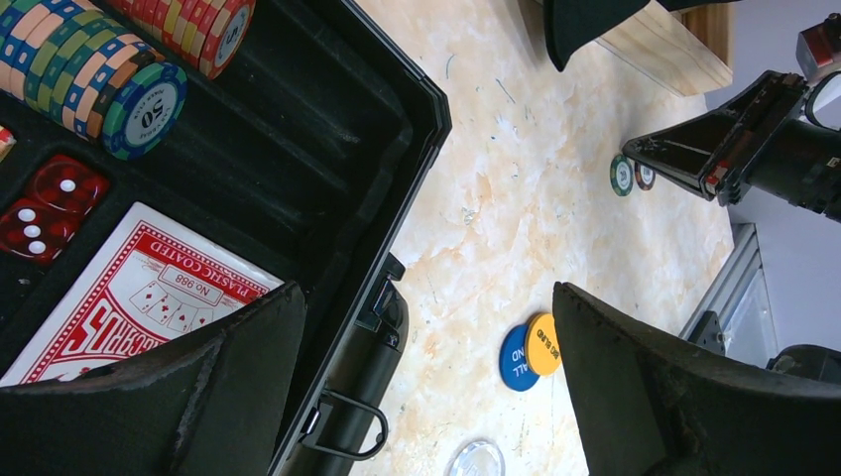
Prompt: Fingertips to the green chip near column 51, row 47, what's the distance?
A: 228 millimetres
B: 82 millimetres
C: 137 millimetres
Response: C: 137 millimetres

